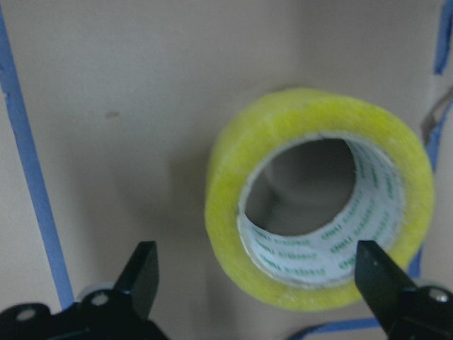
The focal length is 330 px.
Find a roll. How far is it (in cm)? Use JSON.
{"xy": [302, 270], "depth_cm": 18.0}
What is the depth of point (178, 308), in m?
0.22
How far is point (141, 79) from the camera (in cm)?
18.4
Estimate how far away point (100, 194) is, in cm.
19.8
